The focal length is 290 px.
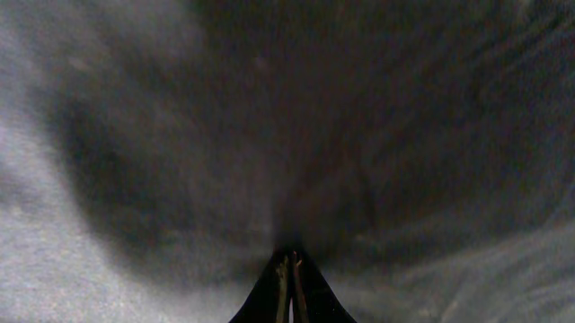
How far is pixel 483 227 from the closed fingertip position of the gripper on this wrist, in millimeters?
79

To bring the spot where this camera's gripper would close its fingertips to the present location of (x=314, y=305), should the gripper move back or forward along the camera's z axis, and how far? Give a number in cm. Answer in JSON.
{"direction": "back", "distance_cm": 3.6}

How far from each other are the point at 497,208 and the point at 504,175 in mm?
15

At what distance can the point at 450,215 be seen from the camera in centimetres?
10.8

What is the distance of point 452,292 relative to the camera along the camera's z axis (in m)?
0.13

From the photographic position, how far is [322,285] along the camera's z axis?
6.7cm

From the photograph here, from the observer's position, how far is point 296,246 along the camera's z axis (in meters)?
0.11

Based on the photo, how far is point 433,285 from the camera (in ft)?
0.40

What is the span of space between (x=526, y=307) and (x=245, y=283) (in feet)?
0.48

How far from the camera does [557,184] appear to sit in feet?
0.36

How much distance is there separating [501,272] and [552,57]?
0.304ft

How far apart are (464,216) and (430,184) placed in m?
0.02

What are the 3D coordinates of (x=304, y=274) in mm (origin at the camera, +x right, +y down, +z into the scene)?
(4, 28, 73)

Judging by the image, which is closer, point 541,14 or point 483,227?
point 541,14

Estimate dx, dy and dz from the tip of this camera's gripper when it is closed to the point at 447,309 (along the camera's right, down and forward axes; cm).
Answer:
(7.3, 3.4, 3.7)

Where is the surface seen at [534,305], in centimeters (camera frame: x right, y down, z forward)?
(12.7, 7.5, 15.0)

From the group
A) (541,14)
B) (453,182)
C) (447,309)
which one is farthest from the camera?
(447,309)

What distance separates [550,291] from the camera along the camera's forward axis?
0.483 feet

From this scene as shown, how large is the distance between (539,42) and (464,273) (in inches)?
3.56

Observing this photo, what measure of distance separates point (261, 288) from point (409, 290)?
84 mm

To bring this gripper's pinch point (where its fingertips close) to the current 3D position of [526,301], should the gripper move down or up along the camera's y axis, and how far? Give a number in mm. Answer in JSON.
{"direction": "down", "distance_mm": 37}

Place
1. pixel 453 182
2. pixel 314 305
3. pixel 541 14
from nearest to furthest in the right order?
pixel 314 305 < pixel 541 14 < pixel 453 182

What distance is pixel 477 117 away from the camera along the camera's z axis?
0.09m

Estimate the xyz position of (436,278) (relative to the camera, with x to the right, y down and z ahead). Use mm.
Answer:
(61, 49, 120)

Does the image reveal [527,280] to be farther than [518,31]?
Yes

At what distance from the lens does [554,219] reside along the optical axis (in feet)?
0.40
